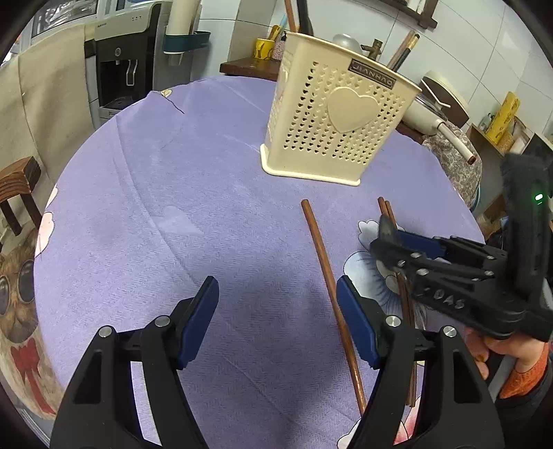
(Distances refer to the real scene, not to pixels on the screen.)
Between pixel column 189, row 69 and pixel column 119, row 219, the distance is 85.0 cm.
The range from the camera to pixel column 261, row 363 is 12.1 cm.
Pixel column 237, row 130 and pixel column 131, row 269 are 23.2 cm apart.
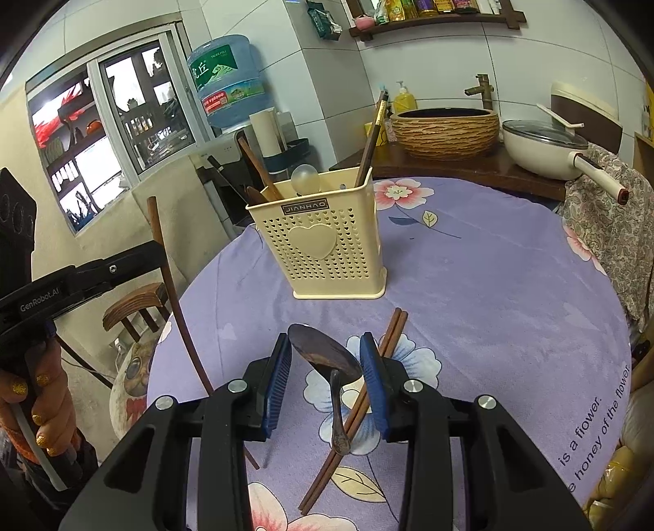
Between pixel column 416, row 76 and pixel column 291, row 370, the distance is 118.3 cm.
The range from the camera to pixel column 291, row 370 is 27.6 cm.
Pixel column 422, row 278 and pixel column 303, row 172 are 20.9 cm apart.
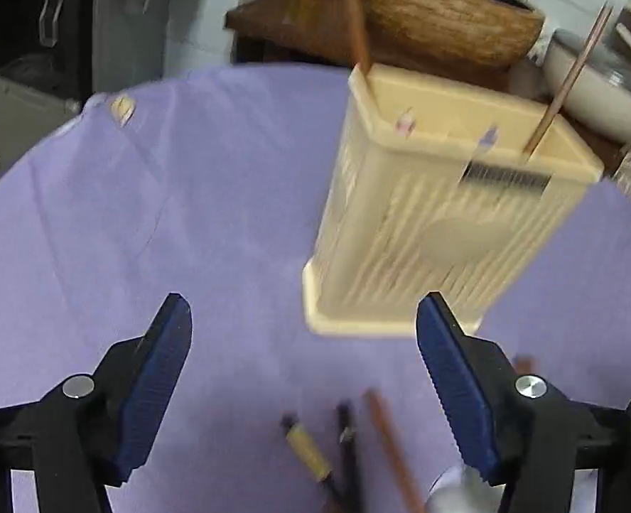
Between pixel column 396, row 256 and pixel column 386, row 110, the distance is 8.4 cm.
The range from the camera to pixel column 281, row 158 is 40.8 cm.
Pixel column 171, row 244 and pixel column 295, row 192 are 12.3 cm apart.
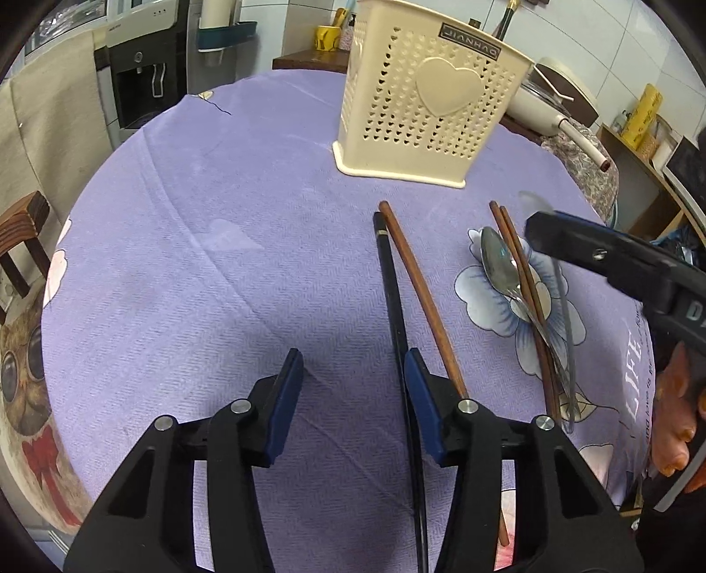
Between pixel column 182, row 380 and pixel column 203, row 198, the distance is 13.6 cm.
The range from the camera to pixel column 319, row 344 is 13.6 cm.
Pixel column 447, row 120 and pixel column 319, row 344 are 19.6 cm apart.
